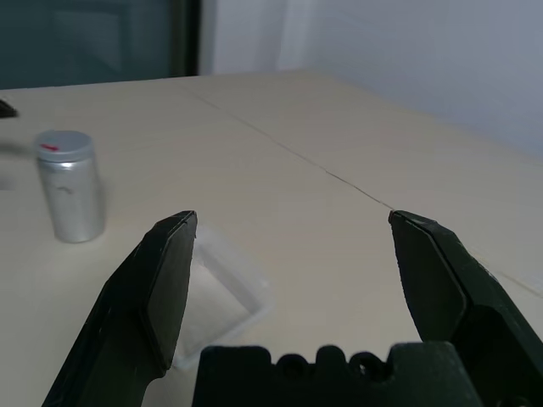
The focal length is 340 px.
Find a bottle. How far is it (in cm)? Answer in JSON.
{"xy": [69, 186], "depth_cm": 34.1}
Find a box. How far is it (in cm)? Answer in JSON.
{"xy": [216, 289], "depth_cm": 35.7}
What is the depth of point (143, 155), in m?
0.57
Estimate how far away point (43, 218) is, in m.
0.41
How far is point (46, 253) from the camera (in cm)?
36.2
